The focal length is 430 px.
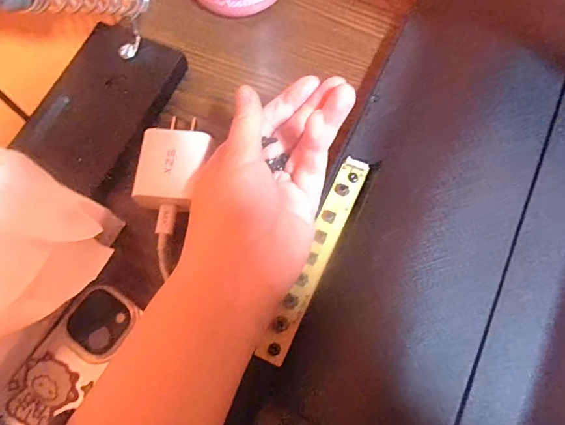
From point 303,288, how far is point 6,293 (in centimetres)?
14.3

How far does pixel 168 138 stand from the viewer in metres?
0.250

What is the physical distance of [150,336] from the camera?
0.185 metres

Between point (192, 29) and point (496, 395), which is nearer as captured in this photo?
point (496, 395)

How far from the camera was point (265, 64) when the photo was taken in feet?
0.975

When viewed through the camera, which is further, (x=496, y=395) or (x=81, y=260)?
(x=81, y=260)

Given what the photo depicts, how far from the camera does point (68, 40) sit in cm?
27.5

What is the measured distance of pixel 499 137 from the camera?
0.232 meters

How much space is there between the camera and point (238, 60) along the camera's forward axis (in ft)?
0.983

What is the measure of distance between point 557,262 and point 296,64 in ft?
0.650

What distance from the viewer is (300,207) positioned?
0.222m

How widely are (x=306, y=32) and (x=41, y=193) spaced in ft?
0.669

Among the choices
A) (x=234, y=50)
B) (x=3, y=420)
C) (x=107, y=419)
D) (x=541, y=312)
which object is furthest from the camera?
(x=234, y=50)

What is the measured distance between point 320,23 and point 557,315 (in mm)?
237

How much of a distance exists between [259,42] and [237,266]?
0.185 metres

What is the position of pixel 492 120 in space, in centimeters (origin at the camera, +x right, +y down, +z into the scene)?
(11.7, -5.1, 23.7)

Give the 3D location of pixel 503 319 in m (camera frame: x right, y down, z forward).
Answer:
(0.101, 0.049, 0.195)

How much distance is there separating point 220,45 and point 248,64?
0.025 meters

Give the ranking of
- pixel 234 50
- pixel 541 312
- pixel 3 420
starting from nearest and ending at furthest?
pixel 541 312 → pixel 3 420 → pixel 234 50

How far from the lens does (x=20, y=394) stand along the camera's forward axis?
21.8 centimetres

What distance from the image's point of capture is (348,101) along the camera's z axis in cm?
20.9

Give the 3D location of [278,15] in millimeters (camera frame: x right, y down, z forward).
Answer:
(-3, -143, 310)
